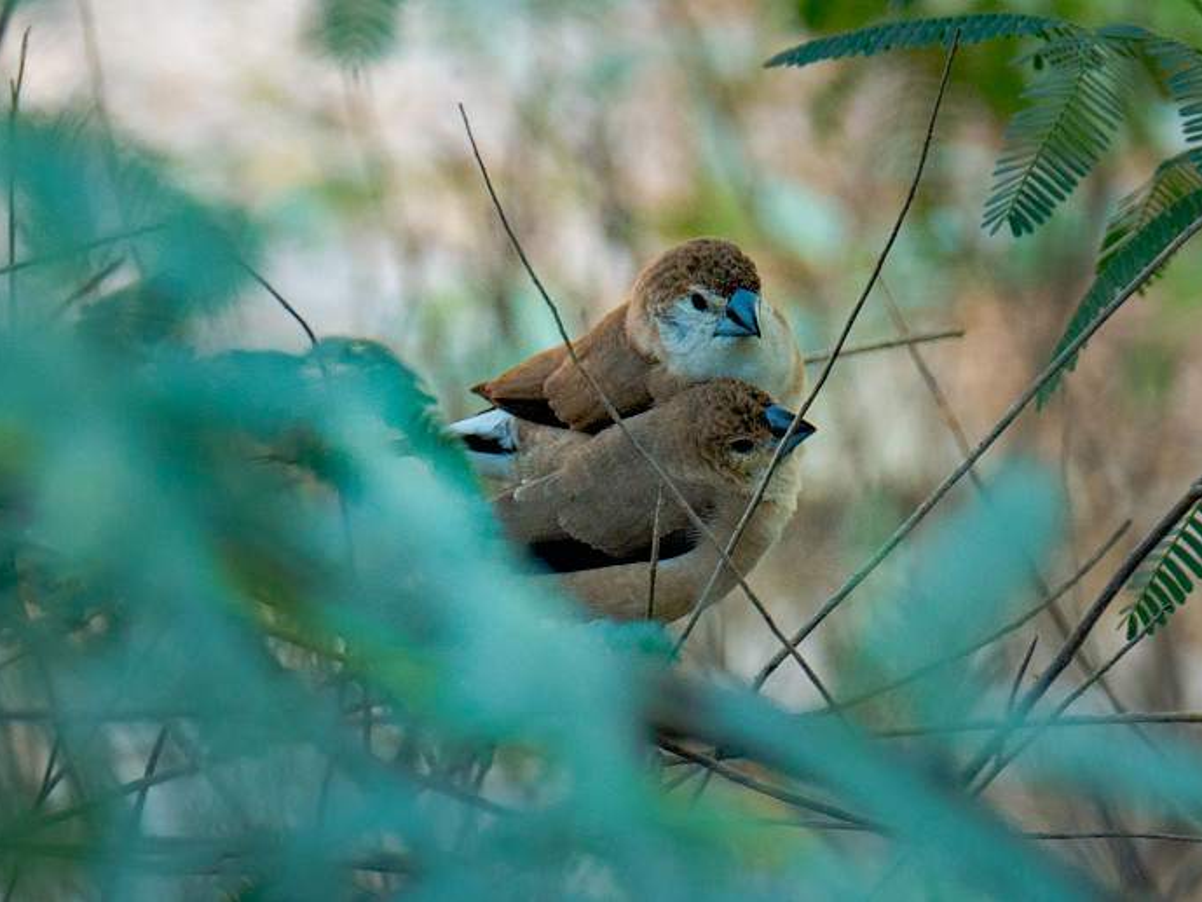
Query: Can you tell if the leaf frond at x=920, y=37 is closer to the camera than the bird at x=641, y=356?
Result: Yes
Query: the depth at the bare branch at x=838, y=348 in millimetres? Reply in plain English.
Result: The bare branch at x=838, y=348 sits 249 mm from the camera.
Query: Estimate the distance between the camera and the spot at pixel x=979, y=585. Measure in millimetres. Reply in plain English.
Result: Seen from the camera, the spot at pixel x=979, y=585 lies at a depth of 177 mm.
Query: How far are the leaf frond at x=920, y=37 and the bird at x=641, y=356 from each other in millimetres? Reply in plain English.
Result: The actual distance between the leaf frond at x=920, y=37 and the bird at x=641, y=356 is close to 108 mm.
